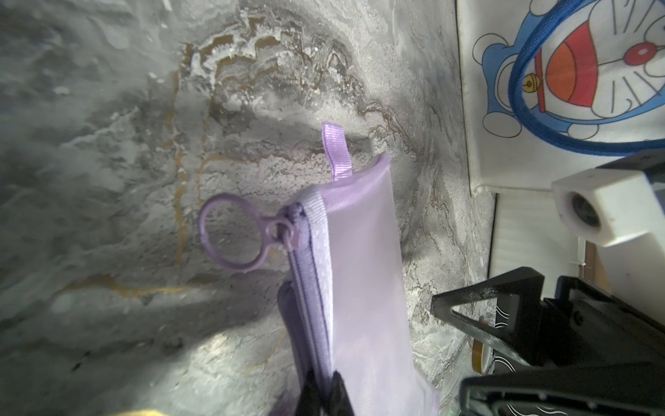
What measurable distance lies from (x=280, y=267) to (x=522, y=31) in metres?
0.309

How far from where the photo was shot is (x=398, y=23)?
163 millimetres

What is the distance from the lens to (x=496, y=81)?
0.259 meters

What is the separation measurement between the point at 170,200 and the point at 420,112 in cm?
20.1

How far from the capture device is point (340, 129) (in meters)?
0.141

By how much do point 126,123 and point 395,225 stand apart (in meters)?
0.187

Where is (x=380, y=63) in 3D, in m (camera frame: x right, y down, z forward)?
(0.036, -0.085, 0.157)

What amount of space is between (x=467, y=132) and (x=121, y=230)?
1.136 ft

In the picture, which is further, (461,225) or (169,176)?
(461,225)

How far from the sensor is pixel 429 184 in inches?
9.73

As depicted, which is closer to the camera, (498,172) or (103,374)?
(103,374)

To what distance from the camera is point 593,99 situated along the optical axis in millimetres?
222

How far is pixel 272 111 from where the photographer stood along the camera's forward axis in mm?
108

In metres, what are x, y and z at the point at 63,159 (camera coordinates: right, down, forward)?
(-0.075, -0.010, 0.066)

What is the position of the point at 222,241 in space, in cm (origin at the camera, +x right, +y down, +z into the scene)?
(-4.6, 1.8, 10.2)

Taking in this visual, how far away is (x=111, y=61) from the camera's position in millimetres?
69

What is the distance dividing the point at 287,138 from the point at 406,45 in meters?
0.126

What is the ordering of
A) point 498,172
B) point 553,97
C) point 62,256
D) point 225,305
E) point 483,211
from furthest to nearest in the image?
point 483,211 > point 498,172 > point 553,97 > point 225,305 > point 62,256

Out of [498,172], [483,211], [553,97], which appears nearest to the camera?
[553,97]

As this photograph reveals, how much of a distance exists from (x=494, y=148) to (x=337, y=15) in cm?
26.8

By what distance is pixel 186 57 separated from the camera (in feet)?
0.268

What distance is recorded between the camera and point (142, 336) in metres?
0.087

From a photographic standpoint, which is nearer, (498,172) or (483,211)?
(498,172)
